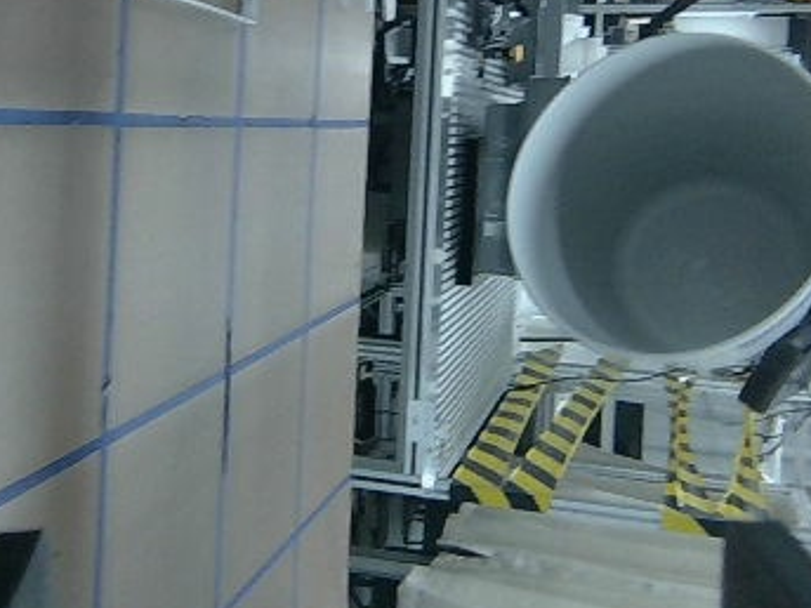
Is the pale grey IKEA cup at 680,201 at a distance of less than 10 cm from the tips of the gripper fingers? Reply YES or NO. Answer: NO
